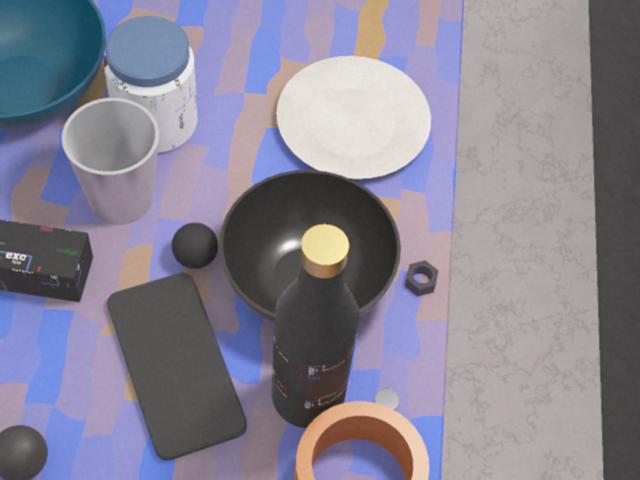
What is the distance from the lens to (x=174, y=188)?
1018mm

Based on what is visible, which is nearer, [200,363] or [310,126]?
[200,363]

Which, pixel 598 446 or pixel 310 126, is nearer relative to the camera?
pixel 310 126

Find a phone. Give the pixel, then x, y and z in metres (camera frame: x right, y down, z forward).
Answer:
(176,366), at (-0.116, 0.102, 0.917)

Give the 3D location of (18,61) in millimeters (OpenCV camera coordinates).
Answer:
(-287, -170, 1080)

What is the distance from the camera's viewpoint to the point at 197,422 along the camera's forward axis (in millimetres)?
892

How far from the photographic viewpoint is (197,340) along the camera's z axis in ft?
3.052

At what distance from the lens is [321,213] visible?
98.8cm

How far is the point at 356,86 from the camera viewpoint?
42.72 inches

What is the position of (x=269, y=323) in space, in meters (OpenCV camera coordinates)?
(-0.042, 0.070, 0.951)

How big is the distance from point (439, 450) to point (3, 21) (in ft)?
1.888

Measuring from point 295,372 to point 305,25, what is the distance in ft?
1.431

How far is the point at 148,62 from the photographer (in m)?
0.955

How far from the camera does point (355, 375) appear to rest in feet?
3.052

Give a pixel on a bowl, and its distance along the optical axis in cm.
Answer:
[280, 229], 98.6 cm

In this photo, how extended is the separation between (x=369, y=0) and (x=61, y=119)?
334 mm

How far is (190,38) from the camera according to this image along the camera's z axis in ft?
3.650

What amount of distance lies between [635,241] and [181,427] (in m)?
0.846
